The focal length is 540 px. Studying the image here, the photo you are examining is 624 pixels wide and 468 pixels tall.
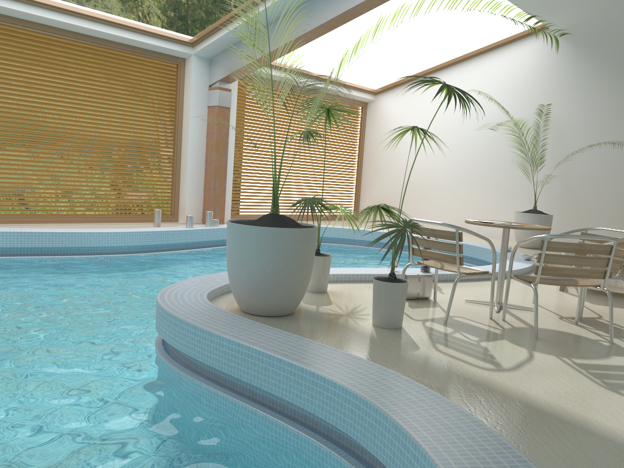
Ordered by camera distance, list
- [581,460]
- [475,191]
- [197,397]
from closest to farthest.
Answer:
1. [581,460]
2. [197,397]
3. [475,191]

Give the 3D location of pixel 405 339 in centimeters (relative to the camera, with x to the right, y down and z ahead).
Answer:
(60, 68, 348)

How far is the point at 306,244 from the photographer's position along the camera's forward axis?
147 inches

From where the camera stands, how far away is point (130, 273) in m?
6.33

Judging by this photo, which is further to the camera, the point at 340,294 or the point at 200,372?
the point at 340,294

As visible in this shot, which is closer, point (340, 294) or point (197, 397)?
point (197, 397)

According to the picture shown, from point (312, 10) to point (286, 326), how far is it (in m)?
6.05

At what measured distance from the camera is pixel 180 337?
333 cm

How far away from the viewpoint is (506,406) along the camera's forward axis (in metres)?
2.50

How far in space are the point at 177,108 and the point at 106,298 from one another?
5651 millimetres

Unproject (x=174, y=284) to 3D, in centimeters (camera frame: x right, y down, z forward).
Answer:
(-109, 40, 427)

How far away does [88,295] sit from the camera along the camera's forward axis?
5.13 m

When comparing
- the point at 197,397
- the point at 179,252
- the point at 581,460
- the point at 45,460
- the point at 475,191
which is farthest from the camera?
the point at 475,191

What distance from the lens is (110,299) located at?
503cm

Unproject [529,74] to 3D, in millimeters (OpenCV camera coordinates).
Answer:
(4365, -3202, 10858)

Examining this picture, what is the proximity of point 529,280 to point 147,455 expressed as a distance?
282cm

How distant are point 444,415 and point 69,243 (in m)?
6.23

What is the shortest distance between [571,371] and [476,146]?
30.3 feet

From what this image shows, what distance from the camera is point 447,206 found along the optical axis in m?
12.2

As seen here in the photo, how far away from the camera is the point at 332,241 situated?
10.7m

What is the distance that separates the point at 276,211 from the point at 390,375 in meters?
1.68

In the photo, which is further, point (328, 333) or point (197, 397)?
point (328, 333)

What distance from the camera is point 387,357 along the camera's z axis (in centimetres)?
310
